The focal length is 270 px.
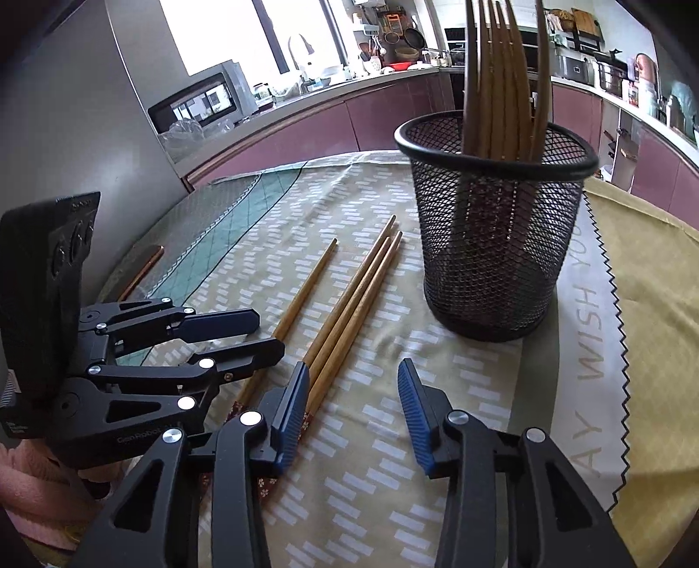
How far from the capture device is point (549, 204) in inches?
2.59

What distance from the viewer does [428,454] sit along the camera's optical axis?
0.068 metres

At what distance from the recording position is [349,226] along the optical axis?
0.224m

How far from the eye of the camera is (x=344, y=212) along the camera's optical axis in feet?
0.796

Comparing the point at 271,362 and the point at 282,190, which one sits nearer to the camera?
the point at 271,362

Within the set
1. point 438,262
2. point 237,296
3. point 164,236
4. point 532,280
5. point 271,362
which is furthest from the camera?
point 164,236

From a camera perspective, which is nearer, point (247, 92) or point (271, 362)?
point (271, 362)

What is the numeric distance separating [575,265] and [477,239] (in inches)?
4.60

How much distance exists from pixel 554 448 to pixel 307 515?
0.342ft

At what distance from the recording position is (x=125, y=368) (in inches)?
3.38

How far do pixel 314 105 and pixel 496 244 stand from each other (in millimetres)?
952

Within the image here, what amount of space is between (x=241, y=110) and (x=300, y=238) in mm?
787

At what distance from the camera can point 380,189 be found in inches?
9.93

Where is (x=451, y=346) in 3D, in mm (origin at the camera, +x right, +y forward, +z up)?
(52, 131, -23)

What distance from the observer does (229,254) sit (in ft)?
0.830

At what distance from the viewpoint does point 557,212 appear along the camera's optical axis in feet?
0.223

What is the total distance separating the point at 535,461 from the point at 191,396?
119 millimetres

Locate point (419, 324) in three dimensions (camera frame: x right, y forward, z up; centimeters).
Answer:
(3.8, 14.5, -1.2)

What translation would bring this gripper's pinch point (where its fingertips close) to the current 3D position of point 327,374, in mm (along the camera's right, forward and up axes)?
(-13, 6, -1)

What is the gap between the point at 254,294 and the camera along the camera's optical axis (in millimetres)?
200

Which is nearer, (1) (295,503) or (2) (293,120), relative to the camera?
(1) (295,503)

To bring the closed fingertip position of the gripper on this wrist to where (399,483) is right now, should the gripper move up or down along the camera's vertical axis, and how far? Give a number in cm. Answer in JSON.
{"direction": "down", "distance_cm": 4.1}

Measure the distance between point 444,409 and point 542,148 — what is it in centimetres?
12.1

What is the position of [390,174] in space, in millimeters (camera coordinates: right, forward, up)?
(42, 262, 136)

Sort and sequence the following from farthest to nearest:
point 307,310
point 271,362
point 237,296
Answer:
point 237,296 > point 307,310 > point 271,362

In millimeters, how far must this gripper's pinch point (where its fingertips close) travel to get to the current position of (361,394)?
10

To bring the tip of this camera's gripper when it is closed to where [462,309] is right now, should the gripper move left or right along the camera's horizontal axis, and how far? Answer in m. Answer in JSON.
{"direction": "right", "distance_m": 0.053}
